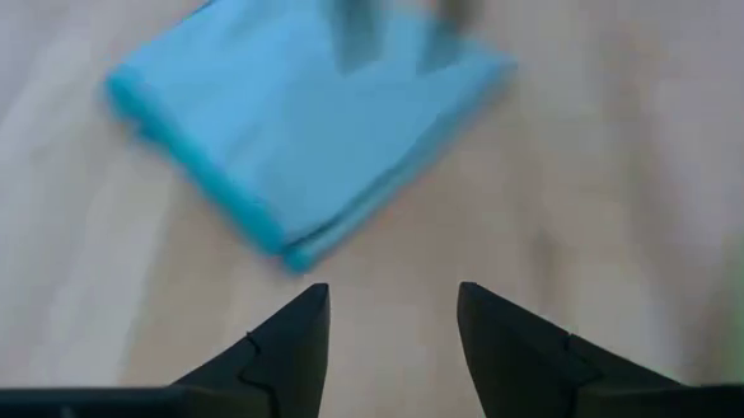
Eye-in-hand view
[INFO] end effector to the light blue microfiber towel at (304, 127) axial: 0.144 metres
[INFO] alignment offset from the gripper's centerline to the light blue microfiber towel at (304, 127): left 0.041 metres, then up 0.031 metres
